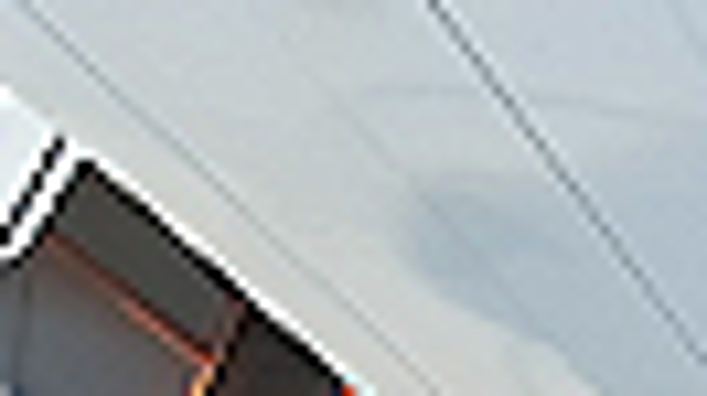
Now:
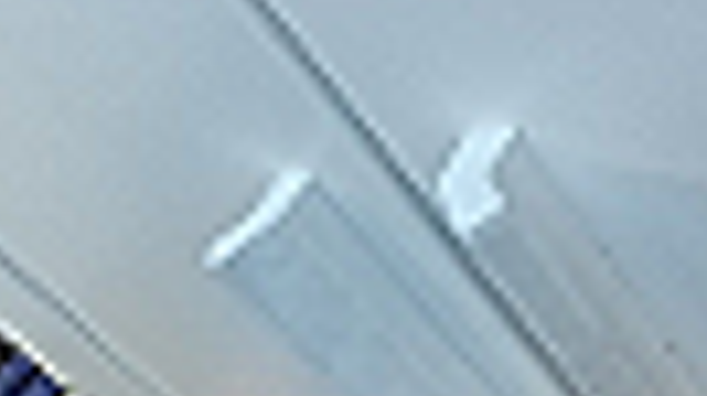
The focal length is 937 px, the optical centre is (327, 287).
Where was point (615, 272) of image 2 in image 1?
out of view
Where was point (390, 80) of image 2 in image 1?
out of view
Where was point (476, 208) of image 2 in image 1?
out of view
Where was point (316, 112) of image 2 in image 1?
out of view
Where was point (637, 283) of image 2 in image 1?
out of view
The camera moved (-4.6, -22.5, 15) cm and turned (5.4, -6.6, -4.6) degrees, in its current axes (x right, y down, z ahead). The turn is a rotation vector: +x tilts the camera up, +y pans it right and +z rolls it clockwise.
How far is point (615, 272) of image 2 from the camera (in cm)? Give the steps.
Same point in image 1: out of view, so can't triangulate
Estimated depth ≈ 19.9 cm
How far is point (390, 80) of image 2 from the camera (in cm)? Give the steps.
Same point in image 1: out of view, so can't triangulate
Estimated depth ≈ 19.2 cm
